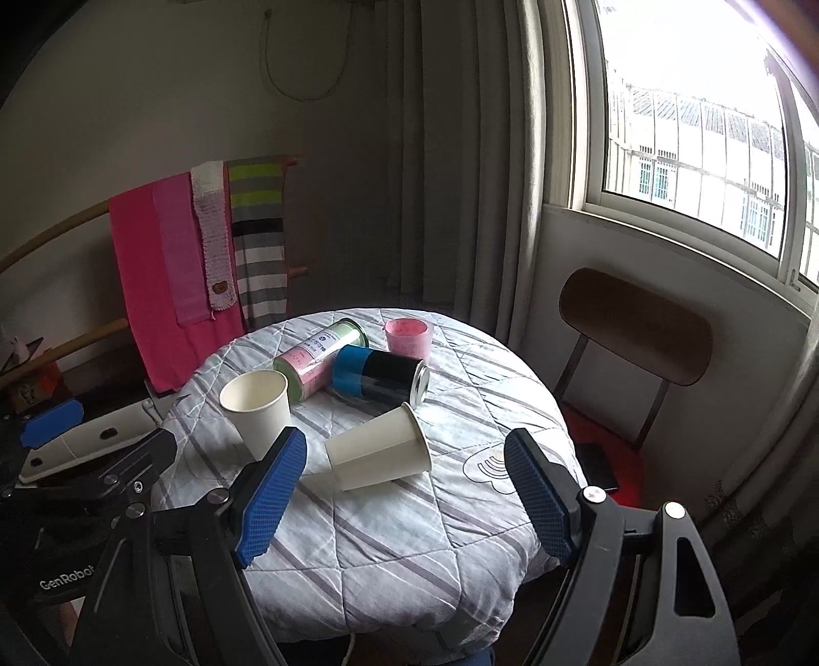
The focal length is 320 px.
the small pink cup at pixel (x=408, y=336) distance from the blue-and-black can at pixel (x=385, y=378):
8 cm
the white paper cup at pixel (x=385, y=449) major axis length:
9 cm
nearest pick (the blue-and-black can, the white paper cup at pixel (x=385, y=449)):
The white paper cup
